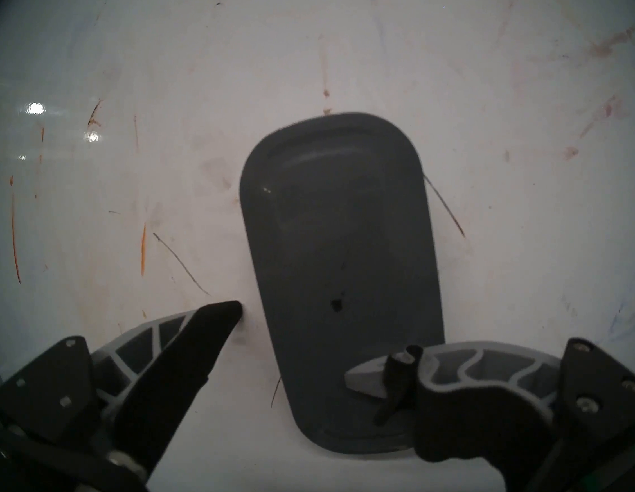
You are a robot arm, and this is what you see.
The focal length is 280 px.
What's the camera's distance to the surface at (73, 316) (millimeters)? 146mm
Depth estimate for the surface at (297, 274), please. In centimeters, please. 8.7cm
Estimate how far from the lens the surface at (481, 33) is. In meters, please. 0.082m
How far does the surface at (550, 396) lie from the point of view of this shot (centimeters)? 5.2cm
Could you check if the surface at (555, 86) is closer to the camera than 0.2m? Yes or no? yes
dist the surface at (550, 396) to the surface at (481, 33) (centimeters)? 11.6cm
